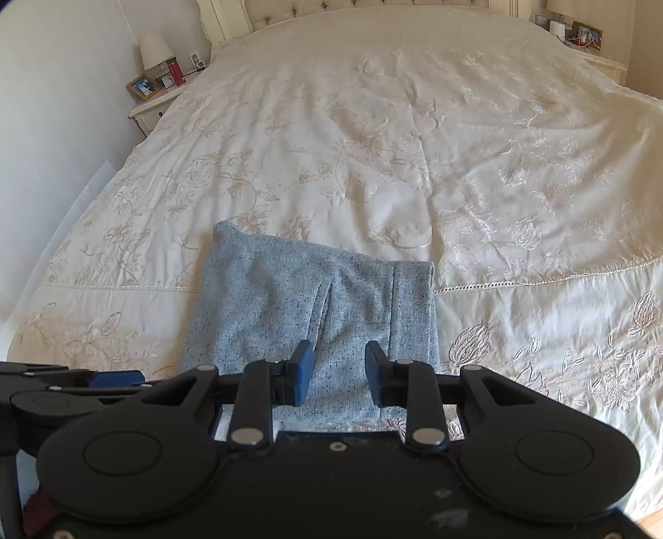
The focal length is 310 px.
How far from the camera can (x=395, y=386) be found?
93 millimetres

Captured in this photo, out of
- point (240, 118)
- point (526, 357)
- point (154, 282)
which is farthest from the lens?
point (240, 118)

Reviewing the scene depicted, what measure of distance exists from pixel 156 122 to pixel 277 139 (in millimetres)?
1431

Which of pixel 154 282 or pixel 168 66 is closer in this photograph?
pixel 154 282

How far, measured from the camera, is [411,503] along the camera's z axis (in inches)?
1.58

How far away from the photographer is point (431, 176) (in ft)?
1.49

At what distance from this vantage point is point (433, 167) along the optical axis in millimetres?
464

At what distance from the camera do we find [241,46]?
1.26 metres

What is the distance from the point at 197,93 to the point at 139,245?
2.679ft

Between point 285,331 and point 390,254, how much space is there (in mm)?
159

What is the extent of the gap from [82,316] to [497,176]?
781 millimetres

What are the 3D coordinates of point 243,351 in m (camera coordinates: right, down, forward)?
(-0.110, 0.086, 0.340)

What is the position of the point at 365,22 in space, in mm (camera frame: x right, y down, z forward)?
(118, -1152, 1053)

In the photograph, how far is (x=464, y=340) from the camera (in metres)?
0.30

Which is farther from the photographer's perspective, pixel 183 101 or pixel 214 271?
pixel 183 101

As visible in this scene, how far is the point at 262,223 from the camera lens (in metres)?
0.46

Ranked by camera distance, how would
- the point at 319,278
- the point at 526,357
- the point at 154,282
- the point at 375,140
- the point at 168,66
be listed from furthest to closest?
the point at 168,66
the point at 375,140
the point at 154,282
the point at 319,278
the point at 526,357

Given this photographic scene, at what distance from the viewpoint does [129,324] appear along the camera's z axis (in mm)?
407

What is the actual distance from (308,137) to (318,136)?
0.02m

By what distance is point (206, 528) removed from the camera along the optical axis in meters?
0.03

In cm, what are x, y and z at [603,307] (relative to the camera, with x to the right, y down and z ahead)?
(32.6, 3.7, 27.9)

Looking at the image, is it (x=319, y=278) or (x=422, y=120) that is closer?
(x=319, y=278)

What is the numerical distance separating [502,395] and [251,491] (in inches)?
2.65
